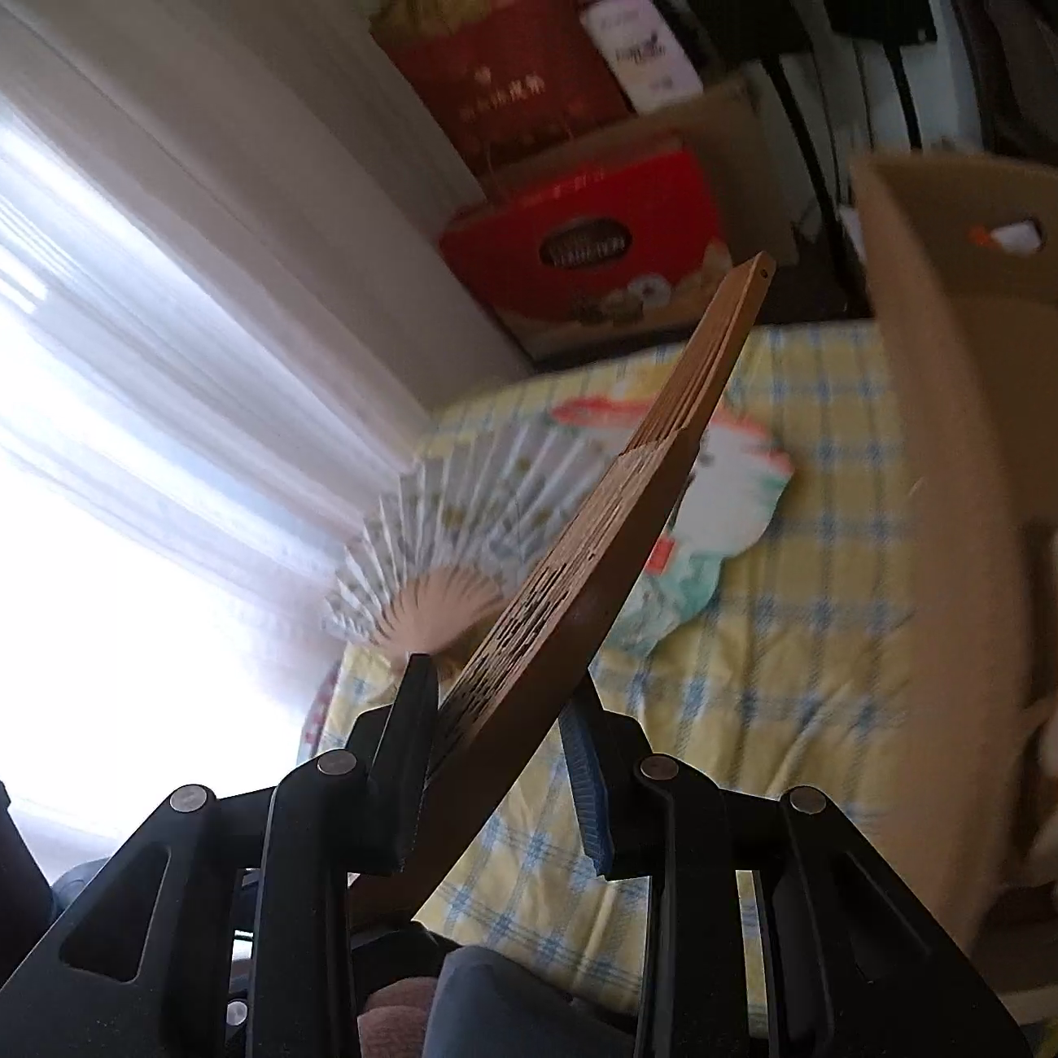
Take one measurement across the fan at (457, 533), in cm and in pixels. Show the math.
Actual size ≈ 20.6 cm
Edges: (371, 645), (546, 418)
Size in the image = √((546 - 371)² + (645 - 418)²) = 287 px
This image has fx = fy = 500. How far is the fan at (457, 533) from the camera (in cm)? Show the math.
Depth = focal length × actual size / size in the image = 500 × 20.6 / 287 = 35.9 cm
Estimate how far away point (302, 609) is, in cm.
54.7
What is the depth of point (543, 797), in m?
0.233
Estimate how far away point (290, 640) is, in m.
0.551
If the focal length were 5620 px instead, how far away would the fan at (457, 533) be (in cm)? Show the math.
Depth = focal length × actual size / size in the image = 5620 × 20.6 / 287 = 403.4 cm
